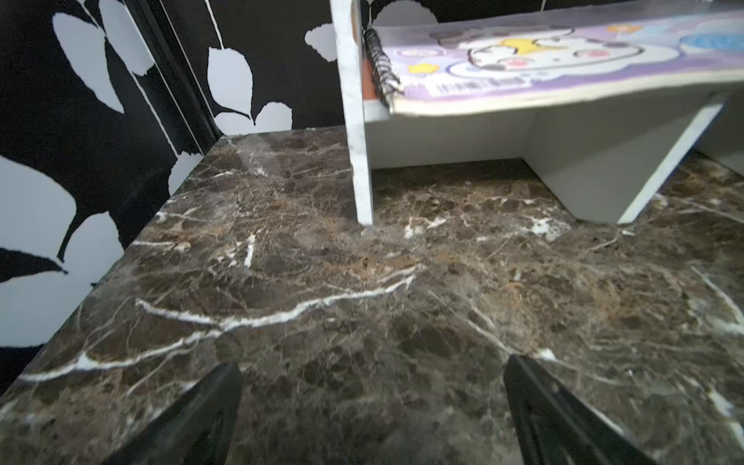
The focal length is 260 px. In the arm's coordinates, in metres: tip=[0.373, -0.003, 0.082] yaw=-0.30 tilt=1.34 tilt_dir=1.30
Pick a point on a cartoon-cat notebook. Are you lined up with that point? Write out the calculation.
Cartoon-cat notebook: at (554, 57)
Where the gripper would land if it went straight down: (377, 431)
Offset right in the picture: about 0.110 m
Offset up in the picture: about 0.125 m
Picture right, in the arm's axes = (cos(yaw), sin(yaw)) = (cos(-0.30), sin(-0.30)) = (0.955, -0.296)
Picture up, in the arm's axes = (-sin(yaw), cos(yaw)) = (0.296, 0.955)
Move = offset right * picture right + offset up * picture up = 0.110 * (0.955, -0.296) + 0.125 * (0.296, 0.955) = (0.142, 0.087) m
Goal = tip + move = (0.373, -0.003) + (0.142, 0.087) = (0.515, 0.084) m
Length of the move = sqrt(0.142^2 + 0.087^2) = 0.167 m
Lined up (within 0.02 m)? 0.167 >= 0.02, so no
